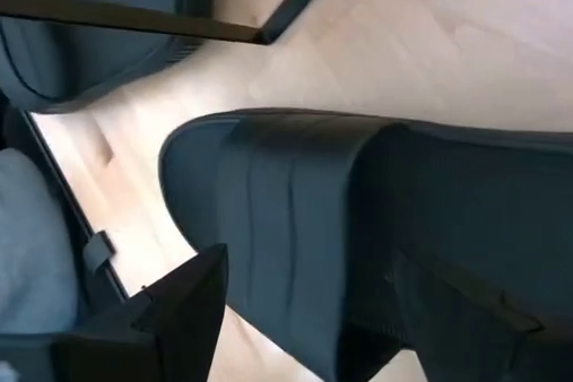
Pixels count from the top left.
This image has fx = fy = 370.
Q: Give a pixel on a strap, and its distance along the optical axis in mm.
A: 248,205, 174 mm
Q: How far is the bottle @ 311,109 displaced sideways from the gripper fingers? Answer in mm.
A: The camera can't see the bottle from here.
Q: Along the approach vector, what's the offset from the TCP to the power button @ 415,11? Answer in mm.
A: I don't see any power button in this image.
